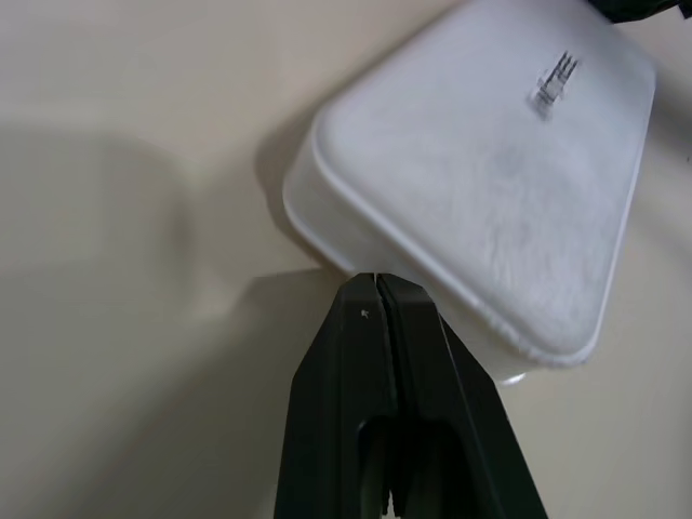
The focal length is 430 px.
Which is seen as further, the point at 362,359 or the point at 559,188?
the point at 559,188

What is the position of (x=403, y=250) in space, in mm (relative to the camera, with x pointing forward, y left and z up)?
(89, -12, 2)

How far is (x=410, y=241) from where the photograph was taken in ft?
0.290

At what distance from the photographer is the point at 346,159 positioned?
8.9cm

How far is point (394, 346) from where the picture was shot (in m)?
0.068

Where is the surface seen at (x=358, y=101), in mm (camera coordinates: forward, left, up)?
(99, -3, 37)

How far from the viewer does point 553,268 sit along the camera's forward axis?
97 millimetres

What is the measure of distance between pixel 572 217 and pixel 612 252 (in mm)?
15

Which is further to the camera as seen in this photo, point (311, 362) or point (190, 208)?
point (190, 208)

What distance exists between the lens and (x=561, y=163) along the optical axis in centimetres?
11.9

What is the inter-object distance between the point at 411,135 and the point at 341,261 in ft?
0.111

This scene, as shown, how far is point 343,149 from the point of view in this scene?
9.0cm

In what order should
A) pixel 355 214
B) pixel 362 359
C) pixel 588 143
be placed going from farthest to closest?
pixel 588 143 > pixel 355 214 > pixel 362 359

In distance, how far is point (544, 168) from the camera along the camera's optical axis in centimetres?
11.5

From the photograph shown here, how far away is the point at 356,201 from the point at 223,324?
0.041 metres

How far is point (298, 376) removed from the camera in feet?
0.213

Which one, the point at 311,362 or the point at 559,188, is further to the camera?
the point at 559,188

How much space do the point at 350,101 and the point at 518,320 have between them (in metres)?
0.061

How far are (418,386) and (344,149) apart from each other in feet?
0.170

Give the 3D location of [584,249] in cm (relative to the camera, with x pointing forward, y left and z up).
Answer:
(10.6, -6.0, 0.3)

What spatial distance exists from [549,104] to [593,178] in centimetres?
2.7

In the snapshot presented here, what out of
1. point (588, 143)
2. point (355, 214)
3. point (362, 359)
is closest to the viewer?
point (362, 359)

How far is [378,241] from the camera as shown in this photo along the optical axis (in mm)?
92
